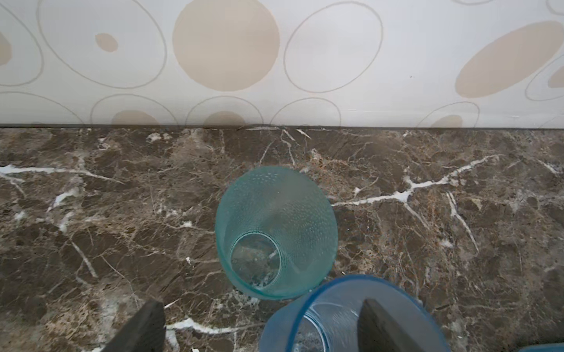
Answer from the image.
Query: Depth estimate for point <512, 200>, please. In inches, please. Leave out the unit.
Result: 14.8
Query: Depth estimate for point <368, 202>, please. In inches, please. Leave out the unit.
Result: 12.9
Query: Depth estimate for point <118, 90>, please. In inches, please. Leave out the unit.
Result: 10.8
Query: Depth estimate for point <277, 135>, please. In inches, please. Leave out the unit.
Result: 13.4
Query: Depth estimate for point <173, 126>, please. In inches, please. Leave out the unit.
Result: 12.9
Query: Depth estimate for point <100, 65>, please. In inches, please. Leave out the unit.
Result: 9.7
